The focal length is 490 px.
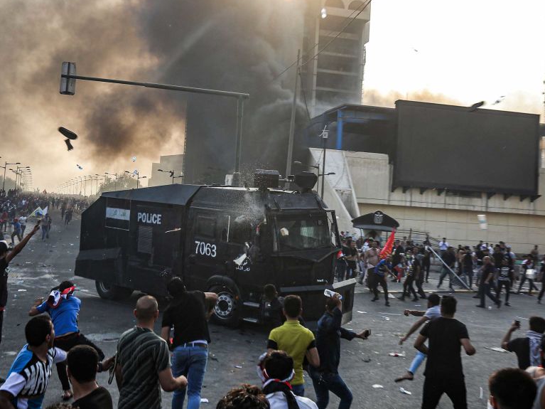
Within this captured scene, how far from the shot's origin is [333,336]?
5.07 m

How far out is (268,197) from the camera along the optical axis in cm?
989

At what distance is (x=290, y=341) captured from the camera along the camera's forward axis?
4.37 meters

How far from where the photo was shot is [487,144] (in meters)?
42.0

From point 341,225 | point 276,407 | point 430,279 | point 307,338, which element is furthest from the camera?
point 341,225

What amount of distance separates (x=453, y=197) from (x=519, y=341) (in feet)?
125

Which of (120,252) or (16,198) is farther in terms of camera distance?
(16,198)

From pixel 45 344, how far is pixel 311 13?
81734mm

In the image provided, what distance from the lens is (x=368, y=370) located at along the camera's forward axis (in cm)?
784

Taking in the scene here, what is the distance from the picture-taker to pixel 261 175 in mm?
10018

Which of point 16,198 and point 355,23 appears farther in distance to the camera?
point 355,23

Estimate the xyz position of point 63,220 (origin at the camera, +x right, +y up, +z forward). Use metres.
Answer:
(-19.52, -1.45, 45.17)

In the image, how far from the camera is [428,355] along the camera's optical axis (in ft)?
16.0

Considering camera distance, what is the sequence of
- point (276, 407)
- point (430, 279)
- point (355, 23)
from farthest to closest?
point (355, 23) > point (430, 279) > point (276, 407)

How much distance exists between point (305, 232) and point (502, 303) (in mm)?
9211

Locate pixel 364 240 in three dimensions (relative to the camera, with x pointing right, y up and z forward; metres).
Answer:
(4.43, -1.73, 24.14)

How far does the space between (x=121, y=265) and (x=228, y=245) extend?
11.1 feet

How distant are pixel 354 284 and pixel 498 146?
37041mm

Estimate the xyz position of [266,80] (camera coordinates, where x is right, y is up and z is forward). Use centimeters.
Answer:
(-58, 1204, 4732)

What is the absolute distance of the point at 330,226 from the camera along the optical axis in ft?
34.0

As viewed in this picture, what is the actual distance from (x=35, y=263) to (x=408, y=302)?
526 inches

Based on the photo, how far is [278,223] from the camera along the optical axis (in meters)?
9.62

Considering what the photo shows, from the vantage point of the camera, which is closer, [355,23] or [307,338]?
[307,338]
